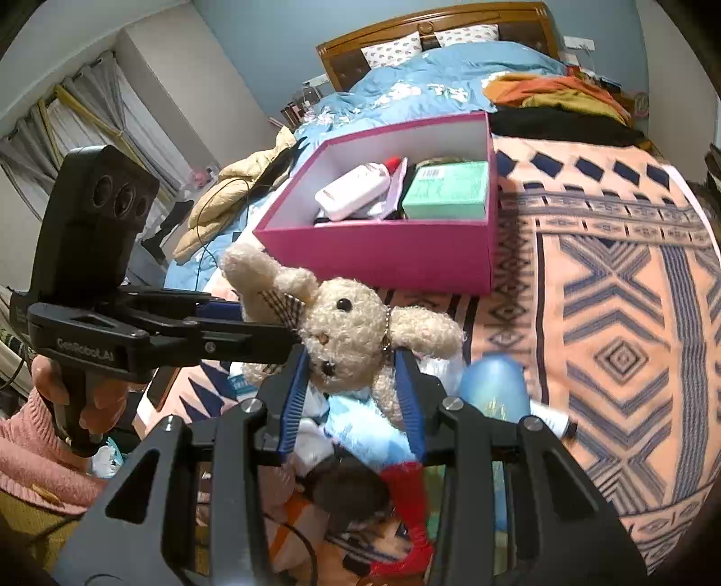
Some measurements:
Q: What's the straight distance from the surface at (x=181, y=109) over to the surface at (x=301, y=434) in cm? Tell me briefly.
A: Approximately 256.5 centimetres.
Q: which one is more distant the surface at (x=506, y=195) or the surface at (x=239, y=130)
Answer in a sentence.
A: I think the surface at (x=239, y=130).
Q: How far does the surface at (x=125, y=252) lie from the point of view of this shot in cm? Tell me briefly.
A: Roughly 13.9 centimetres from the viewpoint.
Q: Please tell me the depth of the surface at (x=301, y=434) as seen from the camera. In cm, please. Tell me briefly.
A: 20.1 centimetres.
Q: Judging from the image, how far is the surface at (x=506, y=195) from the surface at (x=125, y=252) in cm? Tell me briefly.
A: Straight line: 43.3 centimetres.
Q: Do you think the surface at (x=492, y=212) or the surface at (x=181, y=109) is closer to the camera? Tell me briefly.
A: The surface at (x=492, y=212), I think.
Q: What's the distance to the surface at (x=272, y=296) from the camera position in cm? Answer in a sentence.
A: It's 13.1 centimetres away.
